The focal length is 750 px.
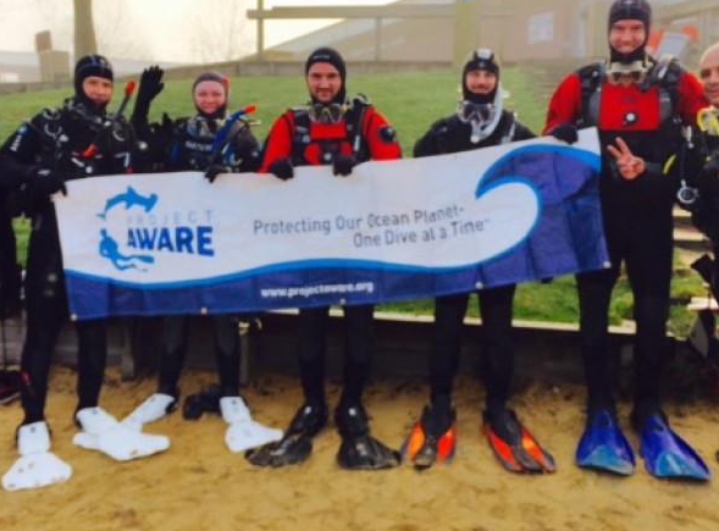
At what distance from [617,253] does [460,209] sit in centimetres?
96

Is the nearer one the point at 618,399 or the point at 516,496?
the point at 516,496

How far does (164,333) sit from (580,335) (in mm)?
2753

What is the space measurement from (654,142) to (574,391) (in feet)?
6.05

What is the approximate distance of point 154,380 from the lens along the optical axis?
18.9 ft

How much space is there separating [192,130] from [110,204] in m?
0.76

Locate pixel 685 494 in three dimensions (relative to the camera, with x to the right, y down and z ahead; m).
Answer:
(1.75, 1.23, 4.18)

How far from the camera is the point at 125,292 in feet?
15.8

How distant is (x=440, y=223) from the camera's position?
15.5 feet

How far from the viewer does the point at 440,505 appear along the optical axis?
4092mm

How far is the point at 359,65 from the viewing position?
16641 millimetres

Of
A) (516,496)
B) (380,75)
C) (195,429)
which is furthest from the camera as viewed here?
(380,75)

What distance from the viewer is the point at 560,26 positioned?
2500cm

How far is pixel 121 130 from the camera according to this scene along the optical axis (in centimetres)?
482

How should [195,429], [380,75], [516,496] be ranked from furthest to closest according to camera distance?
[380,75], [195,429], [516,496]

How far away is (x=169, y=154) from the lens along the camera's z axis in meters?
5.09

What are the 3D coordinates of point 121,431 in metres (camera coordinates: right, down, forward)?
(-1.50, 1.04, 4.76)

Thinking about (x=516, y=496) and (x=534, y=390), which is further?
(x=534, y=390)

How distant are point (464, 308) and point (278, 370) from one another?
1.66 m

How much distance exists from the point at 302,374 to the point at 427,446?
2.96 ft

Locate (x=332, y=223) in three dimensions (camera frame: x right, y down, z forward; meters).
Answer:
(-0.17, -0.26, 4.74)

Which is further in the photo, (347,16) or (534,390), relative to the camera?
(347,16)

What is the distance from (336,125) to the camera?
467cm
